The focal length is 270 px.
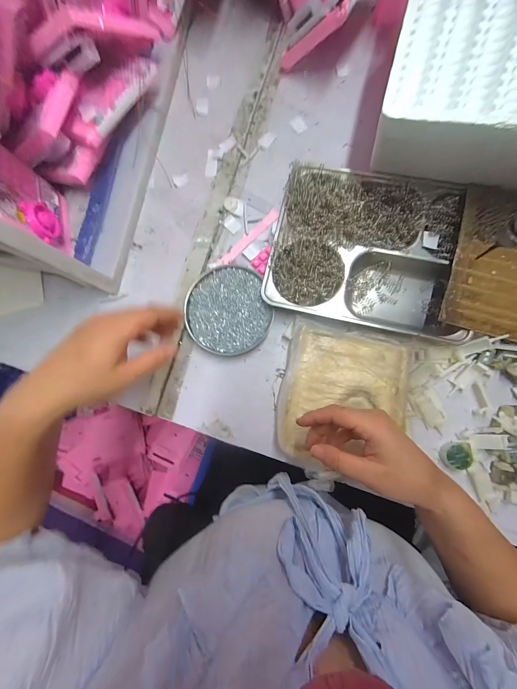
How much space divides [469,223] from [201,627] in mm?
504

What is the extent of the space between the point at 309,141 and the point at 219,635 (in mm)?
602

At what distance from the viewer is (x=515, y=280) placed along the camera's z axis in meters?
0.349

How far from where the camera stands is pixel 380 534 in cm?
29.4

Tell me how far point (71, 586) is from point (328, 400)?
31.0 cm

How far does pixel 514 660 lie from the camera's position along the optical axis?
0.196 m

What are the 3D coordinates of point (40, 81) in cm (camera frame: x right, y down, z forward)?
(-30.3, -36.6, 38.0)

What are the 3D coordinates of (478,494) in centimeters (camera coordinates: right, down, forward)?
(28.8, 19.6, 35.8)

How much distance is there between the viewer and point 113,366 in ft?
0.817

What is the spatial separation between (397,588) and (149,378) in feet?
1.256

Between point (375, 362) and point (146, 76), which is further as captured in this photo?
point (146, 76)

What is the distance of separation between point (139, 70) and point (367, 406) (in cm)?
61.4

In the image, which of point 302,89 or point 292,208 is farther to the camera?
point 302,89

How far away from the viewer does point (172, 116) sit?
19.01 inches

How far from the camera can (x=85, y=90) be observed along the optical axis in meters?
0.417

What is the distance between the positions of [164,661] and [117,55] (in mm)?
713

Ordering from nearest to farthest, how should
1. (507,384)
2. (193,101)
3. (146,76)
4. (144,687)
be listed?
1. (144,687)
2. (507,384)
3. (146,76)
4. (193,101)

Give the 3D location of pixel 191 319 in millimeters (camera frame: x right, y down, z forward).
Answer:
(-103, -38, 420)

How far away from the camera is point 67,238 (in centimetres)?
45.4

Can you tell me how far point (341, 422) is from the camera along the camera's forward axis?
0.903 ft

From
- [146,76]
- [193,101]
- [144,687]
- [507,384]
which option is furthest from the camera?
[193,101]

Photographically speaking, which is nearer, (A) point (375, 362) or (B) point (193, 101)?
(A) point (375, 362)

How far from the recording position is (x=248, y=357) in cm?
42.4
